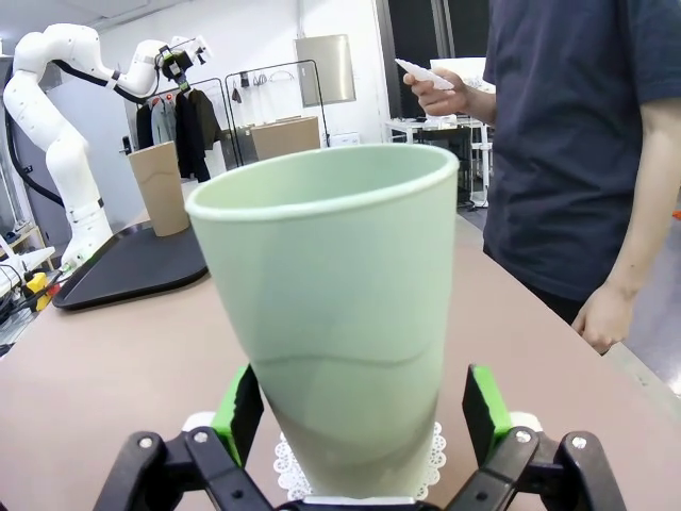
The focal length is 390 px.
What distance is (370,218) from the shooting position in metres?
0.08

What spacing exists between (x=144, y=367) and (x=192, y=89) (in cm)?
429.0

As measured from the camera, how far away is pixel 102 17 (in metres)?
3.12

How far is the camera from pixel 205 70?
3821 mm

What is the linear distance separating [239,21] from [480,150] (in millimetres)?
3061

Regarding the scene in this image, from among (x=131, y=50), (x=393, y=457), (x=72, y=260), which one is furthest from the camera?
(x=131, y=50)

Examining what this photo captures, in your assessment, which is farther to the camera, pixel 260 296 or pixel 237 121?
pixel 237 121

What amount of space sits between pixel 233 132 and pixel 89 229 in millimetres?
3547

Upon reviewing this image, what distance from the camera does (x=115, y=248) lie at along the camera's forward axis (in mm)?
625

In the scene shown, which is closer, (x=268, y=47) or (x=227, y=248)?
(x=227, y=248)

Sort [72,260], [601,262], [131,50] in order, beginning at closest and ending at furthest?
1. [601,262]
2. [72,260]
3. [131,50]

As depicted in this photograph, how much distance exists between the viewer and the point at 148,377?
0.29 m

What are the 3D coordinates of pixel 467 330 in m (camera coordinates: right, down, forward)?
(0.101, 0.052, 0.292)

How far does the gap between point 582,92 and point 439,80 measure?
0.758ft

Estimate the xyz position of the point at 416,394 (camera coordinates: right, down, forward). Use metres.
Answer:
(0.024, 0.040, 0.114)

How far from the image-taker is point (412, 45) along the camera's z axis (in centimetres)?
413.1

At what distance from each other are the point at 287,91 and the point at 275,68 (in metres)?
0.31

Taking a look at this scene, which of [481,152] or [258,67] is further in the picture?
[258,67]

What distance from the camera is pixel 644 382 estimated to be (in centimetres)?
113.8

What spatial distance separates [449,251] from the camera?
10.8cm

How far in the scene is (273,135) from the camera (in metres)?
0.42

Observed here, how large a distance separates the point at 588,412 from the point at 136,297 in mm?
476

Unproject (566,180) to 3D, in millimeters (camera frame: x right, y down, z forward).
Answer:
(326, -124, 476)
